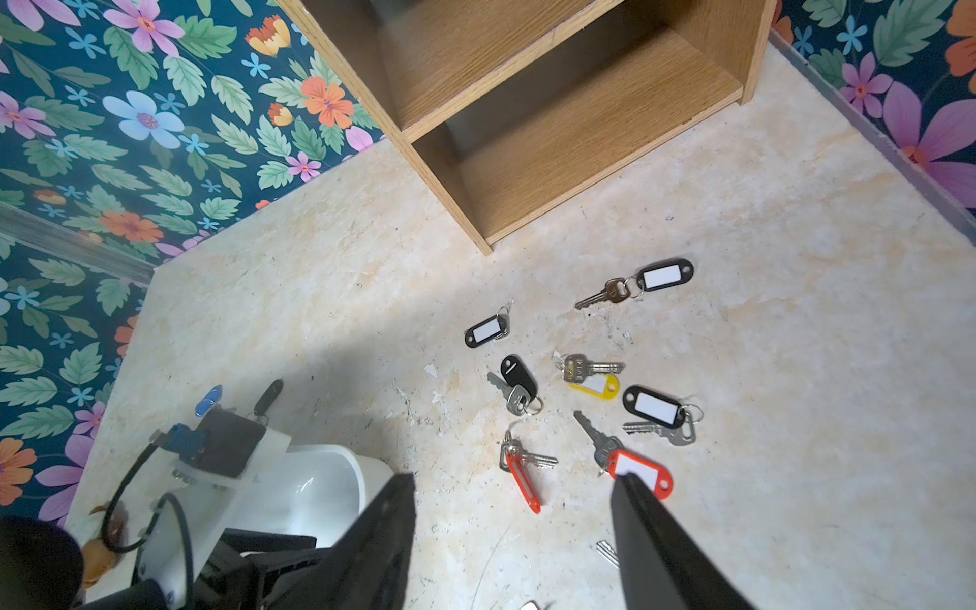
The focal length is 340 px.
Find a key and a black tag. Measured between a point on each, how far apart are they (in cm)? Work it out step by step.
Key: pixel (615, 293), depth ≈ 32.7 cm
Black tag: pixel (516, 375), depth ≈ 33.2 cm
Gap in the image plane ≈ 12.0 cm
Depth gap = 33.2 - 32.7 = 0.5 cm
Total distance = sqrt(gap in the image plane^2 + depth gap^2) = sqrt(12.0^2 + 0.5^2) = 12.0 cm
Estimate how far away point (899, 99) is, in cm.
29.4
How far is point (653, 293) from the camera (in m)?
0.316
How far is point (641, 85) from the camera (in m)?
0.400
